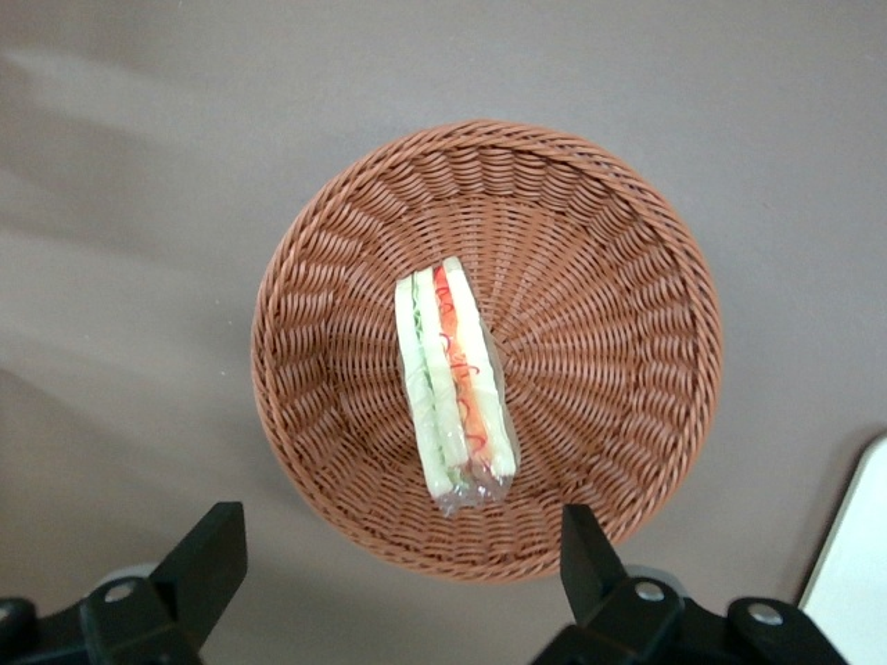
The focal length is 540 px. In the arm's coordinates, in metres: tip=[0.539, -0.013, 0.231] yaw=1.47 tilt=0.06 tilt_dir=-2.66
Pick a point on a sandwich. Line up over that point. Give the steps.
Sandwich: pixel (456, 395)
Where the gripper would land: (431, 410)
Error right in the image ≈ 0.013 m
Error up in the image ≈ 0.007 m
Image right, in the arm's axes = (cos(yaw), sin(yaw)) = (cos(1.47), sin(1.47)) = (0.101, 0.995)
Image up, in the arm's axes = (-sin(yaw), cos(yaw)) = (-0.995, 0.101)
Move = error right · image right + error up · image up = 0.013 · (0.101, 0.995) + 0.007 · (-0.995, 0.101) = (-0.006, 0.014) m
Goal = tip + move = (0.539, -0.013) + (-0.006, 0.014) = (0.533, 0.001) m
Length of the move = √((-0.006)² + 0.014²) = 0.015 m
Lined up already (within 0.02 m)? 0.015 < 0.02, so yes
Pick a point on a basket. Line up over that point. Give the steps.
Basket: pixel (610, 277)
Where the gripper would land: (431, 410)
Error right in the image ≈ 0.119 m
Error up in the image ≈ 0.070 m
Image right, in the arm's axes = (cos(yaw), sin(yaw)) = (cos(1.47), sin(1.47)) = (0.101, 0.995)
Image up, in the arm's axes = (-sin(yaw), cos(yaw)) = (-0.995, 0.101)
Move = error right · image right + error up · image up = 0.119 · (0.101, 0.995) + 0.070 · (-0.995, 0.101) = (-0.058, 0.125) m
Goal = tip + move = (0.539, -0.013) + (-0.058, 0.125) = (0.481, 0.112) m
Length of the move = √((-0.058)² + 0.125²) = 0.138 m
Lined up already (within 0.02 m)? 0.138 ≥ 0.02, so no
